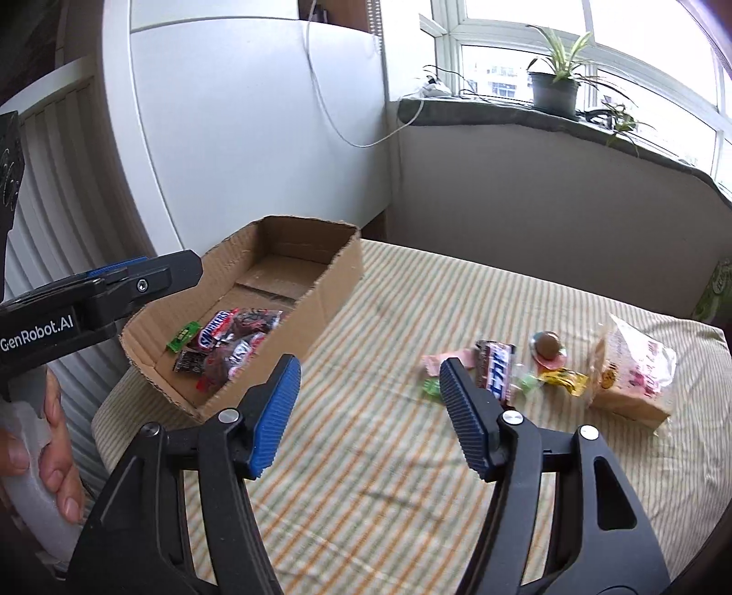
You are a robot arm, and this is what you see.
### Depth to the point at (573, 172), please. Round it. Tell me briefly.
The distance between the lens and the point at (573, 172) is 49 cm.

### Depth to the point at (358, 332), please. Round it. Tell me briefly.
The distance between the lens and the point at (358, 332) is 28 cm.

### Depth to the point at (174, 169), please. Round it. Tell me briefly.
The distance between the lens and the point at (174, 169) is 27 cm.

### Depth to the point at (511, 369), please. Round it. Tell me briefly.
The distance between the lens and the point at (511, 369) is 21 cm.

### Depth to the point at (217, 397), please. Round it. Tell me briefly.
The distance between the lens and the point at (217, 397) is 15 cm.

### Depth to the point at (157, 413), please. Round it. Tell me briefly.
The distance between the lens and the point at (157, 413) is 20 cm.

